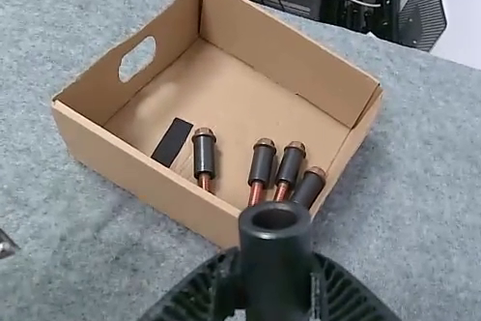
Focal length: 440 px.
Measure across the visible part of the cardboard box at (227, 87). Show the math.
Actual size: about 19.1 cm
Opposite edges: (154, 207), (272, 16)
Size in the image = sqrt((272 - 154)^2 + (207 - 16)^2) = 225 px
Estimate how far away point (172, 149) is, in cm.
37.4
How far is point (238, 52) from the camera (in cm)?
42.6
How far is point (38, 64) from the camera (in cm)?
38.3
